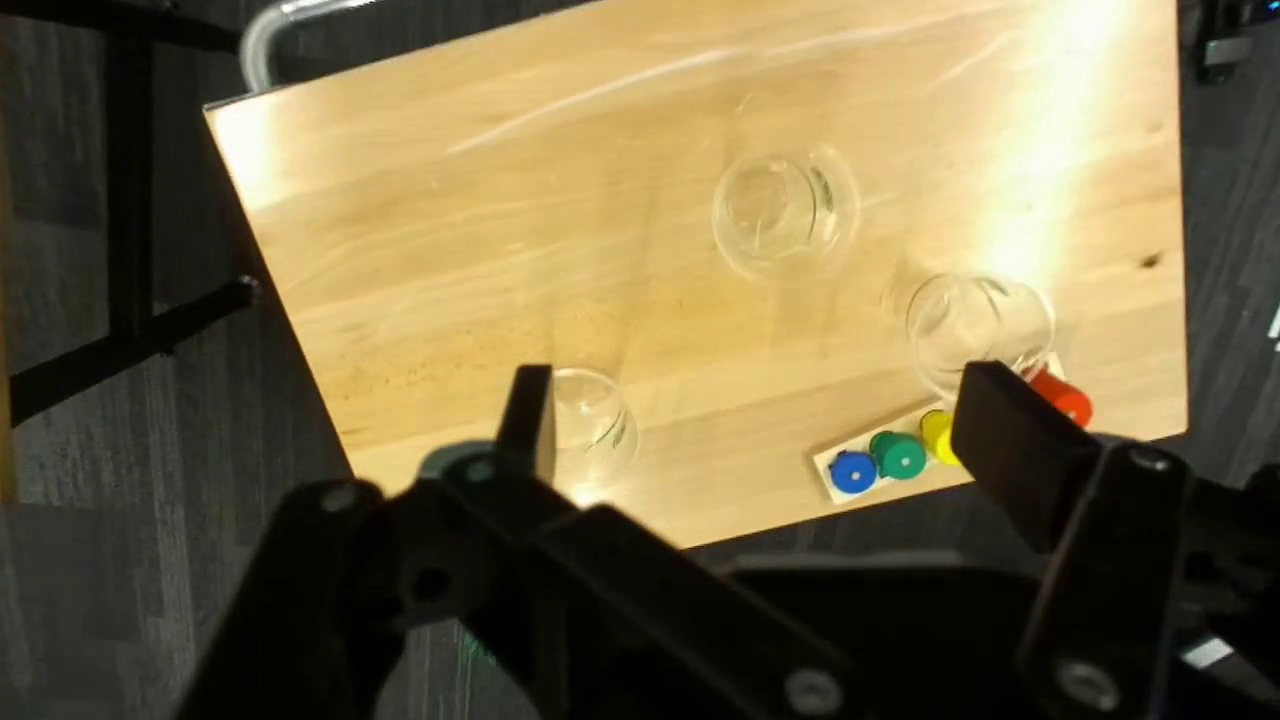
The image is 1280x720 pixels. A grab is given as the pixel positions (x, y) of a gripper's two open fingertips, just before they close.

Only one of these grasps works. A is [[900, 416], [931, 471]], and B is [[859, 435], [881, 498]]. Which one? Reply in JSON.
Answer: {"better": "B", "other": "blocked"}

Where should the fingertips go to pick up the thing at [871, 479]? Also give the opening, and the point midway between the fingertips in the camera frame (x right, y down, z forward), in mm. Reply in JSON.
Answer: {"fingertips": [[859, 433], [881, 500]], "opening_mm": 70, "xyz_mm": [195, 100, 634]}

